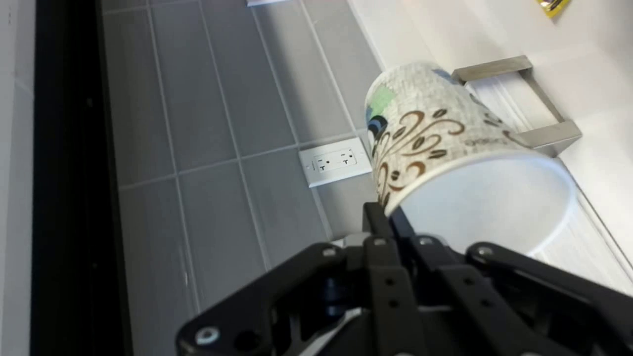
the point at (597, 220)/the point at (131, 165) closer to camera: the point at (597, 220)
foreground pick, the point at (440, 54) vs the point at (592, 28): the point at (592, 28)
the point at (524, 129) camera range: 0.46 m
